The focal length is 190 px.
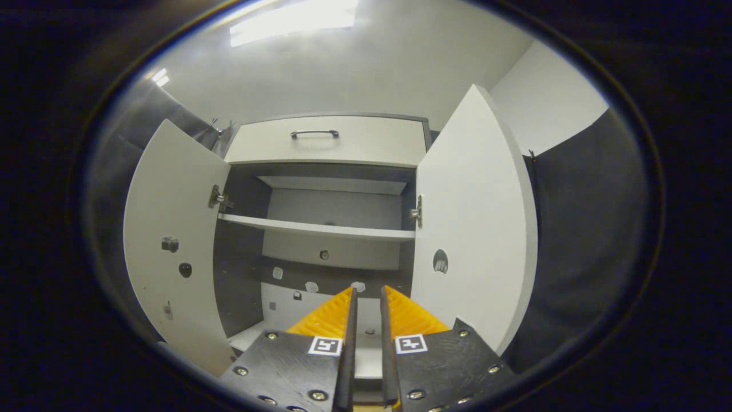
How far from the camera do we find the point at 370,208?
2.046 ft

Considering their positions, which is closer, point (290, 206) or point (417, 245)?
point (417, 245)

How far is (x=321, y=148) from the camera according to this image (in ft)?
1.212

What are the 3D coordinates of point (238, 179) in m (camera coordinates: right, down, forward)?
(-0.359, -0.097, 0.416)

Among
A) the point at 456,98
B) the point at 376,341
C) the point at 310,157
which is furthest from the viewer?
the point at 456,98

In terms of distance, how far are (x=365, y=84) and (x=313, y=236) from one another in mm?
1353

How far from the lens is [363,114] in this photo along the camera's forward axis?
1.336ft

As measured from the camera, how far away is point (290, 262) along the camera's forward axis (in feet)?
1.907

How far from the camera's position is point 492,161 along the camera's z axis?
0.123 meters

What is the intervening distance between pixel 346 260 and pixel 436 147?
479 millimetres

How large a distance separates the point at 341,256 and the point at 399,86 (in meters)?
1.466

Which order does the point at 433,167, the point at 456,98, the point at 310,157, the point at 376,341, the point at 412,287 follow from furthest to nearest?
the point at 456,98 → the point at 376,341 → the point at 310,157 → the point at 412,287 → the point at 433,167

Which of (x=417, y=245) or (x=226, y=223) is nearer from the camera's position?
(x=417, y=245)

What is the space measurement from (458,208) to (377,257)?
0.446 m

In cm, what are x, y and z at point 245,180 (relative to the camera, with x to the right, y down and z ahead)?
(-35.8, -9.9, 44.9)

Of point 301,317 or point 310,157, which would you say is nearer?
point 310,157

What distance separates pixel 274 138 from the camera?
379mm

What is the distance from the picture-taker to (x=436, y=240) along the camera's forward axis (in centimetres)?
23.9

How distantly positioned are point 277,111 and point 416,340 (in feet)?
6.158

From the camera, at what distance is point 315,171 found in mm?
414

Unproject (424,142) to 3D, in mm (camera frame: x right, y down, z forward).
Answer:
(131, -176, 380)

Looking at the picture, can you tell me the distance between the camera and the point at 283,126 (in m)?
0.391

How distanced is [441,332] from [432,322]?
0.064ft
